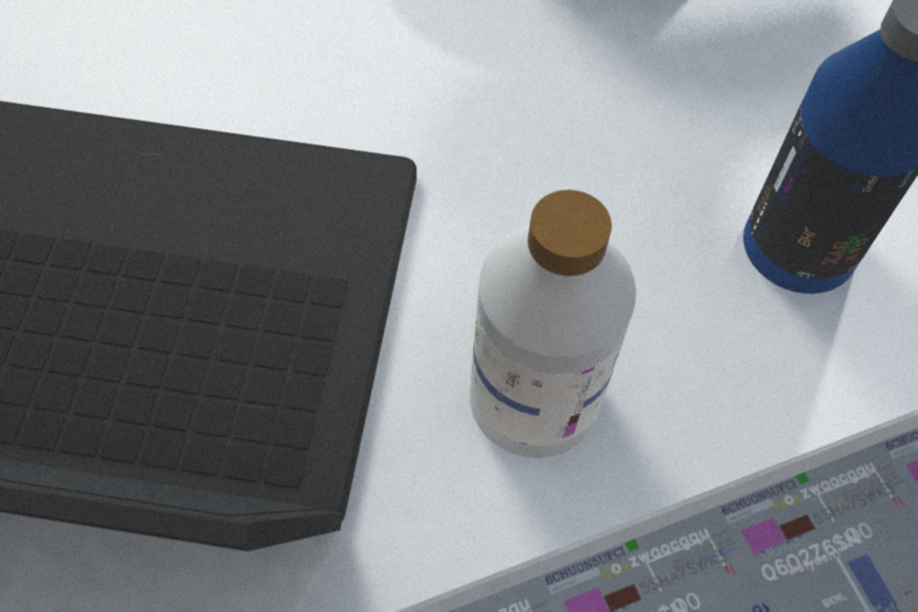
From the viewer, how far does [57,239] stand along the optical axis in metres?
0.543

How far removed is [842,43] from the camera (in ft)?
2.110

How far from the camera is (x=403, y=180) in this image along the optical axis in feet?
1.863

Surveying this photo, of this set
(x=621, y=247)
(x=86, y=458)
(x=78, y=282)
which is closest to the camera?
(x=86, y=458)

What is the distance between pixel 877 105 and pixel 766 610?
2.584ft

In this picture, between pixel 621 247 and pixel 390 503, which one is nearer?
pixel 390 503

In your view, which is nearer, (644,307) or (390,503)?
(390,503)

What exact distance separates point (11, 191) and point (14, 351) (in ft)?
0.317

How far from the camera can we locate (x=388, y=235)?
0.550 meters

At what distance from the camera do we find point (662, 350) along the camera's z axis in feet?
1.753

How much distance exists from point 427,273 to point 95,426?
0.179 metres

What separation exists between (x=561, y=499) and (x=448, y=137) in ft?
0.718

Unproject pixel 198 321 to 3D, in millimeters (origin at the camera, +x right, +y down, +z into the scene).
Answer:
(-127, 8, 521)

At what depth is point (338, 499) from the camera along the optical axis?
478mm

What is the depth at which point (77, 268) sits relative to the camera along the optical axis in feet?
1.750

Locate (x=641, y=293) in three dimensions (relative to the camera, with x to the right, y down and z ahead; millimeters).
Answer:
(94, -7, 551)

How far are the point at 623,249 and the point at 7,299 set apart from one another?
0.313 m

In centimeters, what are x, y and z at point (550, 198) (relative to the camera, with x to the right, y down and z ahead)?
(3.4, -4.0, 39.5)

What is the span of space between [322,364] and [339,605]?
0.370ft

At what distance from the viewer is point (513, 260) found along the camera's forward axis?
411 millimetres

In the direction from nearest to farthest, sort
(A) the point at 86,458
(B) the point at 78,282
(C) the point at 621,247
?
(A) the point at 86,458 → (B) the point at 78,282 → (C) the point at 621,247

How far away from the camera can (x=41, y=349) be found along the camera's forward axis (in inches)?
20.09
